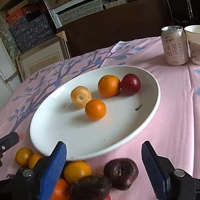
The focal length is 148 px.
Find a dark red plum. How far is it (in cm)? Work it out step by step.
Pixel: (130, 83)
Opposite edges: (124, 92), (137, 76)
Size in pixels = √((137 - 124)² + (92 - 76)²) = 21 px
Physical size ≈ 3.9 cm
Distance from the camera = focal length · physical size / size in pixels = 148 · 3.9 / 21 = 27.5 cm
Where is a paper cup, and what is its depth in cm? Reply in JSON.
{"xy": [199, 45], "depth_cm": 25.3}
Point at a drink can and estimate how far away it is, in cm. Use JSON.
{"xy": [174, 45], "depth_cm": 28.9}
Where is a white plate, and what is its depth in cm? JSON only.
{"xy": [56, 125], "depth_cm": 29.1}
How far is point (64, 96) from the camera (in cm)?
35.5
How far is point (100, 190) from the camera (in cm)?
13.1
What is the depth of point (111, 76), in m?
0.29
